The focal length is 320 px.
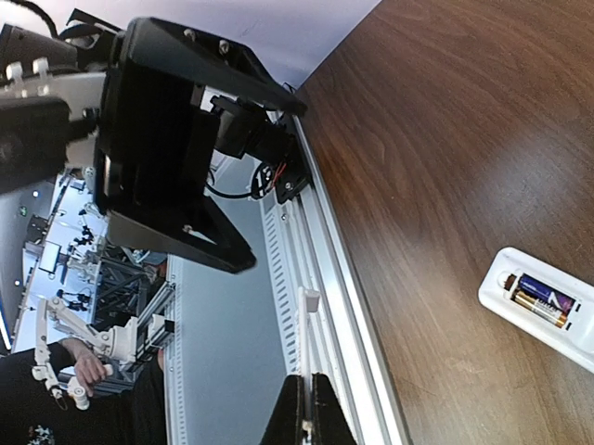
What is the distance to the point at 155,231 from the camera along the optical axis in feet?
0.440

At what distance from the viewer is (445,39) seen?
0.330m

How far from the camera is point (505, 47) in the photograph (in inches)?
10.18

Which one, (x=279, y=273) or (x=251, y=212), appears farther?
(x=251, y=212)

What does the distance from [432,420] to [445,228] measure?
6.70 inches

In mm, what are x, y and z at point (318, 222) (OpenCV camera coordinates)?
(22, 3, 407)

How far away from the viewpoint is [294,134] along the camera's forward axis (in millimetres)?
514

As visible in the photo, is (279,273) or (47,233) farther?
(47,233)

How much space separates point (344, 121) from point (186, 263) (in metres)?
0.517

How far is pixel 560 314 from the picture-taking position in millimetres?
152

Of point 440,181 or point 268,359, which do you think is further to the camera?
point 268,359

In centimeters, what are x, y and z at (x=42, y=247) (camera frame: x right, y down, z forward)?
(-288.3, 29.3, 267.2)

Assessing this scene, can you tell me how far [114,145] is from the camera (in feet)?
0.422

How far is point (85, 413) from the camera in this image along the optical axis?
0.670 m

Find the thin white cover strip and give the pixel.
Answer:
[301,352]

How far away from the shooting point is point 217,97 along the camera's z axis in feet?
1.374

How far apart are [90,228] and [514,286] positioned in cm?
410.2

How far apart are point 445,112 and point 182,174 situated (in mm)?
275
